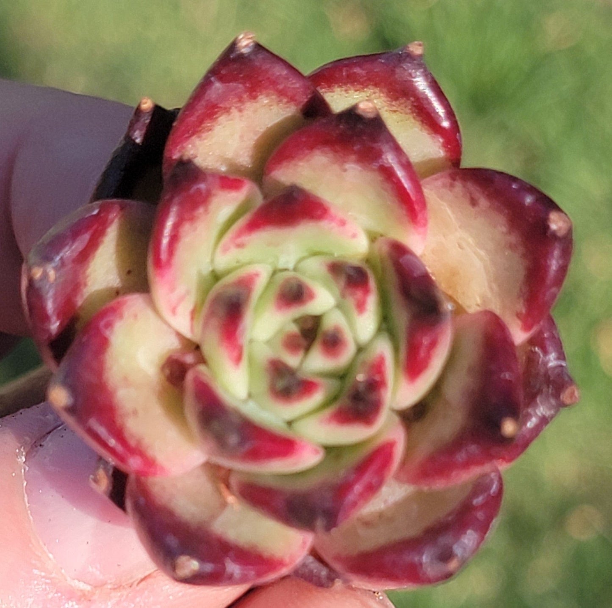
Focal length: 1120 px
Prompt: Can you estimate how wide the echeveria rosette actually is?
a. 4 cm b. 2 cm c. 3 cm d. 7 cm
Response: a

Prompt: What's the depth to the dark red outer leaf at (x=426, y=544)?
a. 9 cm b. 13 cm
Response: a

